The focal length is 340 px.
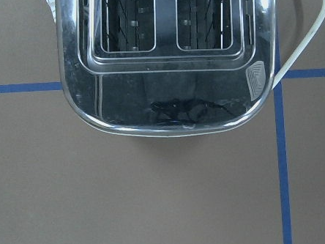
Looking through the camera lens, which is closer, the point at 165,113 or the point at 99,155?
the point at 165,113

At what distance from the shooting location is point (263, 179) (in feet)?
1.34

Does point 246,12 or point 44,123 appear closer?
point 246,12

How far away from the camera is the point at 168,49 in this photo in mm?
231

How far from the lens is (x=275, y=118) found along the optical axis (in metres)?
0.41

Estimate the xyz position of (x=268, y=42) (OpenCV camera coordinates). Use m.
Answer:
(0.072, -0.054, 0.231)

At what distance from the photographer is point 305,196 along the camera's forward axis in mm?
407

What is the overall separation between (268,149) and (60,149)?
253 mm

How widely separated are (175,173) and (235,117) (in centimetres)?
19.6

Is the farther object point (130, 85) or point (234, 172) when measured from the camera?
point (234, 172)

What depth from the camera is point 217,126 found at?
0.23m

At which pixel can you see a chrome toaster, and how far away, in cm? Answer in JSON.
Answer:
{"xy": [156, 33], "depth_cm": 23.2}

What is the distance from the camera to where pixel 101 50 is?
234 mm

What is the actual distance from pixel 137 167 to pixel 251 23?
237 millimetres

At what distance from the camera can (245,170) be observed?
0.41 metres

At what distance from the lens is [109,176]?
0.41 meters

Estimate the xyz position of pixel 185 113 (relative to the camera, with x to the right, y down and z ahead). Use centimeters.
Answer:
(1.6, -0.5, 23.0)
